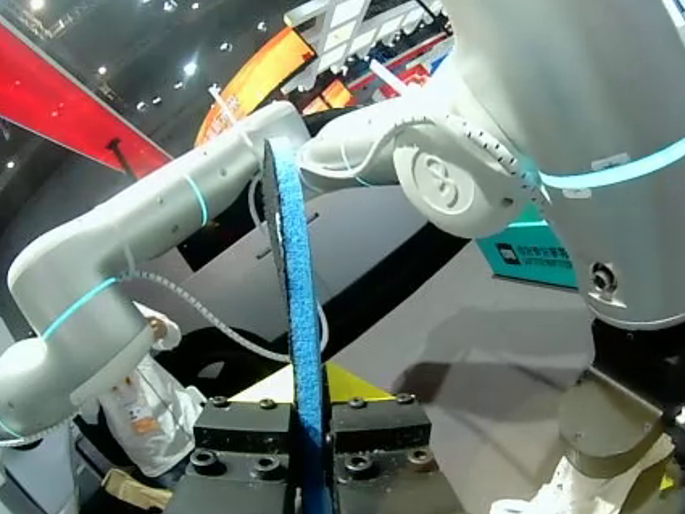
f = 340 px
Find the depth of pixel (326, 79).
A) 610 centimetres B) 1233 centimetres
A) 610 centimetres
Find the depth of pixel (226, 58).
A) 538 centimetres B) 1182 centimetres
A) 538 centimetres
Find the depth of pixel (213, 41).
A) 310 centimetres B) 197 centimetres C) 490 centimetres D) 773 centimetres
C) 490 centimetres
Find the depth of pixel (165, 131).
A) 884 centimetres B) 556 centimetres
B) 556 centimetres
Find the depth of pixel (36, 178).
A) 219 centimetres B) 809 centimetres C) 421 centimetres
C) 421 centimetres
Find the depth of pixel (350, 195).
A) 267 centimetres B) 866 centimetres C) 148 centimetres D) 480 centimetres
A) 267 centimetres
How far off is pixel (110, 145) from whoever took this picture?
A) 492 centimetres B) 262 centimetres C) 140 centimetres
A) 492 centimetres
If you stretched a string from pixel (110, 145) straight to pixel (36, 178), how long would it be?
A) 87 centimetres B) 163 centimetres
B) 163 centimetres
